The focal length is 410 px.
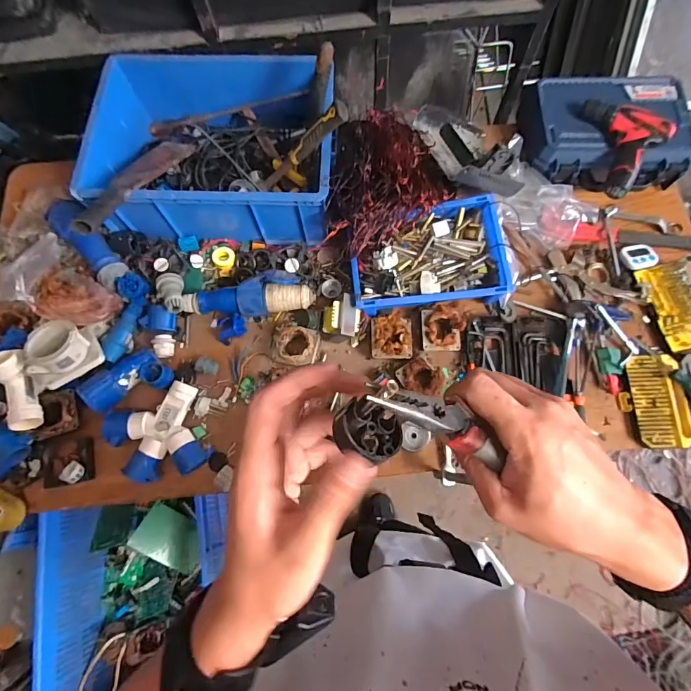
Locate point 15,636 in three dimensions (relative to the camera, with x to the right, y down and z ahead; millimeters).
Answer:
(-1036, 915, 1348)

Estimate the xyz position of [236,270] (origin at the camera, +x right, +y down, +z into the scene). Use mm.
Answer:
(-238, -166, 904)

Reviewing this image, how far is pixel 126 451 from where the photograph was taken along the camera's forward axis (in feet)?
2.743

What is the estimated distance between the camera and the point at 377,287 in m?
0.786

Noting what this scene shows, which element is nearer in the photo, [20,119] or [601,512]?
[601,512]

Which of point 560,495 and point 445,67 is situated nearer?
point 560,495

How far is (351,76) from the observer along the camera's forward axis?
47.86 inches

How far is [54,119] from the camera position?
1.636m

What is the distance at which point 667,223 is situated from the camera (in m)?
0.939

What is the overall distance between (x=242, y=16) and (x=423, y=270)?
65.9 cm

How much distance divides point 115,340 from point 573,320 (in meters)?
0.933

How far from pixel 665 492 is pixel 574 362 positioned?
43.29 inches

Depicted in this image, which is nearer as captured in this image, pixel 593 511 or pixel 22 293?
pixel 593 511

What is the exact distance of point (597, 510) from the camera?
0.222 meters

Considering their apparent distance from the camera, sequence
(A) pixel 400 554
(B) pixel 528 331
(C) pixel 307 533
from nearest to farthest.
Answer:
1. (C) pixel 307 533
2. (A) pixel 400 554
3. (B) pixel 528 331

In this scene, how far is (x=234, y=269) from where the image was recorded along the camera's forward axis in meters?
0.903

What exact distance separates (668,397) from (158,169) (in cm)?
112.9

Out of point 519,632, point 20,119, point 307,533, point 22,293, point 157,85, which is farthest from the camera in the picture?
point 20,119

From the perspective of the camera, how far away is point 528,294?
909mm

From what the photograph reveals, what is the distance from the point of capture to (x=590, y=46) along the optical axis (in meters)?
1.515

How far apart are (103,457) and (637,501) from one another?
0.881 meters

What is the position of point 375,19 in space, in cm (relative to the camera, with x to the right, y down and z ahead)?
(6.7, -71.3, 87.6)

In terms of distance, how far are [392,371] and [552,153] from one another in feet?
1.962
